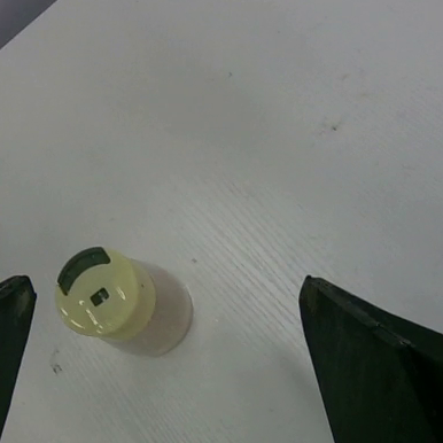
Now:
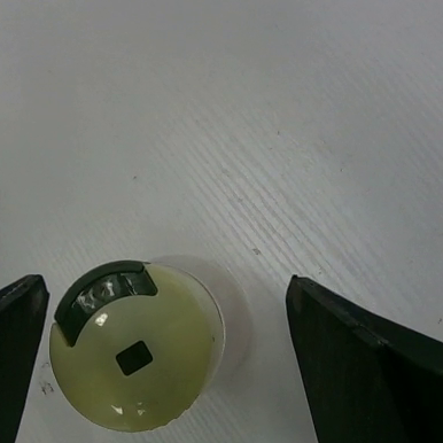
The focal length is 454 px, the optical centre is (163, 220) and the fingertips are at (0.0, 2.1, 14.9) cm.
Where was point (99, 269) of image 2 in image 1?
[80, 253]
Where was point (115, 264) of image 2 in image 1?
[89, 249]
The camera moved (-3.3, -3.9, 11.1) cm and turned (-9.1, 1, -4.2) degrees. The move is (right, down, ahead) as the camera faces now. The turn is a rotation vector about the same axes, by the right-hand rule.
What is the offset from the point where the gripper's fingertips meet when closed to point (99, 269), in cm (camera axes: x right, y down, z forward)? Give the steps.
Same point in image 1: (80, 253)
Lens distortion: small
Without the rotation = (80, 253) rotated by (9.1, -1, 4.2) degrees = (72, 174)
Parallax in y = 174 − 269 = -95 px
Pixels from centre = 174 − 220 = -46 px
Depth = (focal length × move down − pixels from centre × move ahead) / parallax = (454 × (-3.9) − (-46) × 11.1) / (-95) = (-1770.6 − (-510.6)) / (-95) = -1260 / (-95) = 13.3 cm
Right of the camera = (x − centre x) × depth / focal length = (99 − 163) × 13.3 / 454 = -1.9 cm
Down from the camera = (y − centre y) × depth / focal length = (269 − 220) × 13.3 / 454 = 1.4 cm
From the fingertips = (right, down, depth) − fingertips = (-1.9, 1.4, 13.3) − (0.0, 2.1, 14.9) = (-1.9, -0.7, -1.6) cm
Between the fingers? maybe
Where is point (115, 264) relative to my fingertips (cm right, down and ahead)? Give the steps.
Same point in image 1: (89, 249)
Lens distortion: small
Without the rotation = (89, 249) rotated by (9.1, -1, 4.2) degrees = (81, 171)
Parallax in y = 171 − 264 = -93 px
Pixels from centre = 171 − 220 = -49 px
Depth = (focal length × move down − pixels from centre × move ahead) / parallax = (454 × (-3.9) − (-49) × 11.1) / (-93) = (-1770.6 − (-543.9)) / (-93) = -1226.7 / (-93) = 13.2 cm
Right of the camera = (x − centre x) × depth / focal length = (115 − 163) × 13.2 / 454 = -1.4 cm
Down from the camera = (y − centre y) × depth / focal length = (264 − 220) × 13.2 / 454 = 1.3 cm
From the fingertips = (right, down, depth) − fingertips = (-1.4, 1.3, 13.2) − (0.0, 2.1, 14.9) = (-1.4, -0.8, -1.7) cm
Between the fingers? no
